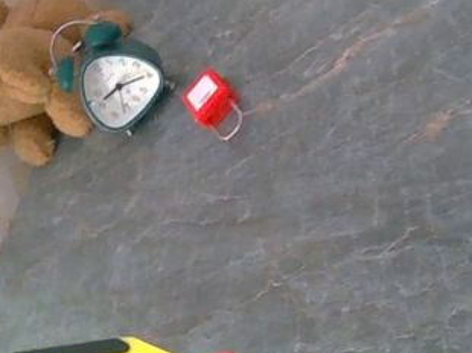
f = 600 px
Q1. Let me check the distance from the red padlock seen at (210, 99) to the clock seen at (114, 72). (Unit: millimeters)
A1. ~120mm

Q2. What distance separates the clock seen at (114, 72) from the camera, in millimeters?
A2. Around 573mm.

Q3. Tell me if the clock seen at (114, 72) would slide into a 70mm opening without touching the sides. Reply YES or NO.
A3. NO

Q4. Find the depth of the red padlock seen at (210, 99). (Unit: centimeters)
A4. Somewhere near 51.4cm.

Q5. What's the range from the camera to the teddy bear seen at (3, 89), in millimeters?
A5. Roughly 637mm from the viewpoint.

